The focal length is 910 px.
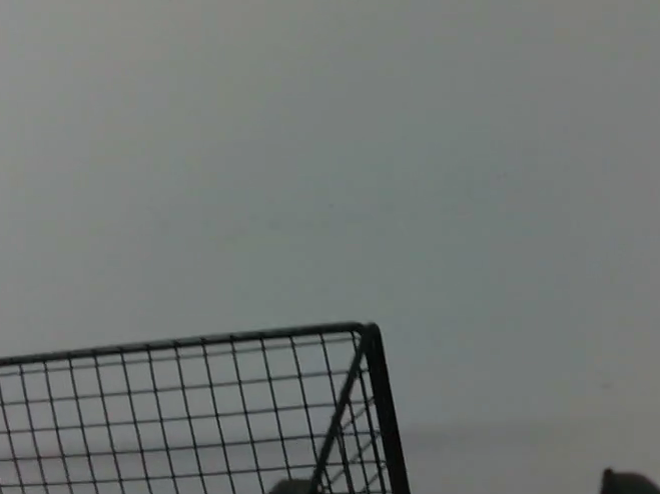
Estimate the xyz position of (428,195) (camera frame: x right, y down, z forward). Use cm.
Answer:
(4.5, -2.3, 41.1)

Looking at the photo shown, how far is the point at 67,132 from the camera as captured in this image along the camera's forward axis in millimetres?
450

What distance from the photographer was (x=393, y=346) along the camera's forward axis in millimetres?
442

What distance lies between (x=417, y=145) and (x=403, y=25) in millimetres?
52

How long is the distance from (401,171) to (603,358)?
12.7 centimetres

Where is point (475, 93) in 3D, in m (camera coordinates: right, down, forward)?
(0.063, -0.066, 0.392)

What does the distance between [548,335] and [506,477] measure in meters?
0.082

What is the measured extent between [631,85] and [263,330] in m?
0.210

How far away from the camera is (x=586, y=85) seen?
0.377 m

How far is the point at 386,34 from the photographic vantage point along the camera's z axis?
1.295 ft

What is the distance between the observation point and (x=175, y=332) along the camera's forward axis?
1.552ft

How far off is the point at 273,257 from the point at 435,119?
0.104 m

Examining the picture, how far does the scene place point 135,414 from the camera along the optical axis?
0.483 metres

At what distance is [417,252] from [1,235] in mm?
214

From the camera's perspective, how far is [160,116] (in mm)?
435

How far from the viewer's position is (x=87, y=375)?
0.489m

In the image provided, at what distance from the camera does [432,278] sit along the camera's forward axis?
423 millimetres

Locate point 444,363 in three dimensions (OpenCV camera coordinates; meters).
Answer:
(0.055, 0.057, 0.437)
